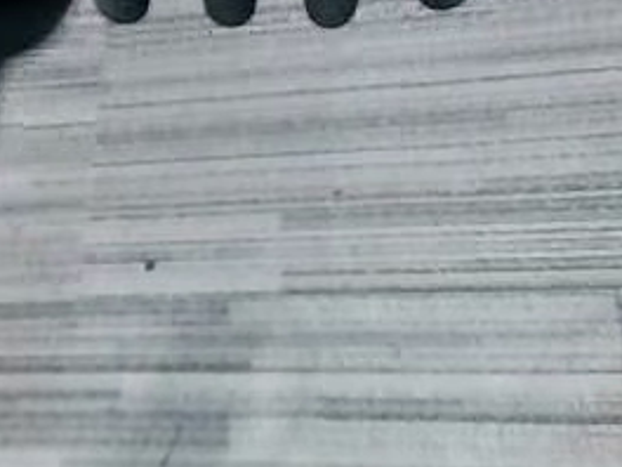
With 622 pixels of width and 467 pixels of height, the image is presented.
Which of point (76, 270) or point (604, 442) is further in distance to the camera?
point (76, 270)

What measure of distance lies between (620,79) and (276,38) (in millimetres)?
312

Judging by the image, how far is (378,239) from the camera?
646 mm

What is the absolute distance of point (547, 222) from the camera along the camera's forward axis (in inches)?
24.51

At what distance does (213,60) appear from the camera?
2.340 feet

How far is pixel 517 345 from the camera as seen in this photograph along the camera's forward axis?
608 millimetres

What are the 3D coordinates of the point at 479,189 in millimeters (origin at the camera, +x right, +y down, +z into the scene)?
(144, -38, 639)

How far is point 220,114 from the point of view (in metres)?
0.700

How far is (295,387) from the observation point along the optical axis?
0.634 m

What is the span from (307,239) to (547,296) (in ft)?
0.664

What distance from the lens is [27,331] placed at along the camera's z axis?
27.15 inches

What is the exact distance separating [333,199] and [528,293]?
180 millimetres

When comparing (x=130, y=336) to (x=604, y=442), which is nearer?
(x=604, y=442)

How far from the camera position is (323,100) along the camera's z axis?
26.87 inches

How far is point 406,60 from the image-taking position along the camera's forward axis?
67.6 centimetres

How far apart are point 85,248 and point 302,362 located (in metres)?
0.231

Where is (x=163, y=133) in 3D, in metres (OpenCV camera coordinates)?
(-0.143, -0.097, 0.707)

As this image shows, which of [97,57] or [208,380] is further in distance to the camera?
[97,57]

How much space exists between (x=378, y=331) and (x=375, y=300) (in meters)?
0.025

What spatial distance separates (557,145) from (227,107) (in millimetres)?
300

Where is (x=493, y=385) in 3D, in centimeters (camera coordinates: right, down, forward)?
(14.2, 11.6, 60.5)
